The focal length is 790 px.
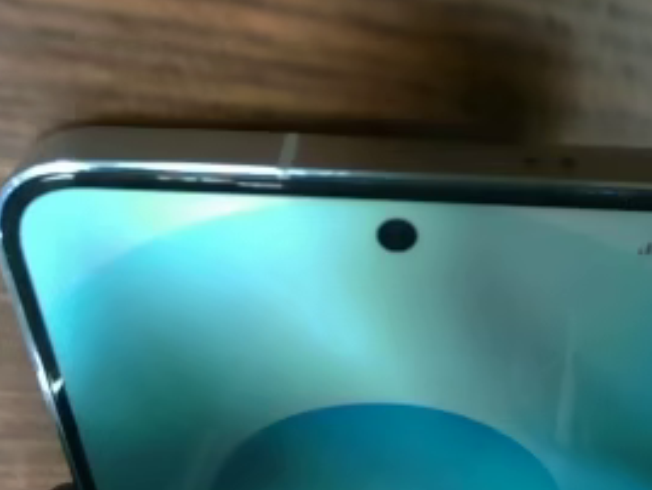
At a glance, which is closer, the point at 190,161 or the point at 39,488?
the point at 190,161

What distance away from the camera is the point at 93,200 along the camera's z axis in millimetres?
64

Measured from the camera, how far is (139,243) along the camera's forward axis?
0.066 meters

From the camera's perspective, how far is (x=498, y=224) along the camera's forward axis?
61mm

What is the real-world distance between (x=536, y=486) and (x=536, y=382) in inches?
0.60

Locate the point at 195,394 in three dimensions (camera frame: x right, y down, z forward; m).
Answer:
(-0.012, 0.014, 0.075)

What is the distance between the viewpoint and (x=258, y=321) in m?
0.069

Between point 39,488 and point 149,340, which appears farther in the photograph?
point 39,488

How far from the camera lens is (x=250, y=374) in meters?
0.073

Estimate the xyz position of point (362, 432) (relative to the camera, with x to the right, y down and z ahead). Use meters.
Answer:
(0.004, 0.018, 0.076)

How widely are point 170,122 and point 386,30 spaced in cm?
2.1

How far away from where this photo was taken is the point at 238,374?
0.240 ft

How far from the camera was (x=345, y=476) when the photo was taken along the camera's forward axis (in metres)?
0.080

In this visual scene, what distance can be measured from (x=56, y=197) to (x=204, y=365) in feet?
0.065

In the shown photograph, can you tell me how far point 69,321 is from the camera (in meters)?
0.072

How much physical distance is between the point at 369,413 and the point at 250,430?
12 mm

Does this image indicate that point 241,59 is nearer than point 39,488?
Yes

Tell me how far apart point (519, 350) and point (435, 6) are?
0.102ft

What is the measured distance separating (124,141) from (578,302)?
0.040 metres

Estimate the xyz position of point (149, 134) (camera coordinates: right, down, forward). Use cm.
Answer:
(-1.5, -0.9, 6.8)

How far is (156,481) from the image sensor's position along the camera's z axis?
0.273 feet
